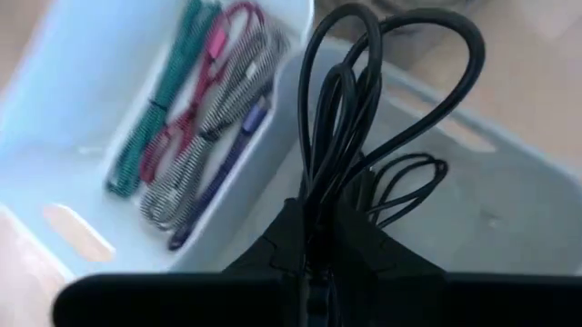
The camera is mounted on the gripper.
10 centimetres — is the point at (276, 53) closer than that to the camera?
No.

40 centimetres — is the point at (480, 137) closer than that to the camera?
Yes.

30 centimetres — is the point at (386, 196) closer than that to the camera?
Yes.

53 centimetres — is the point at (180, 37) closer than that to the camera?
Yes.

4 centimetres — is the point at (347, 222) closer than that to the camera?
No.

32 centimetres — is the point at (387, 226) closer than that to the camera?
Yes.

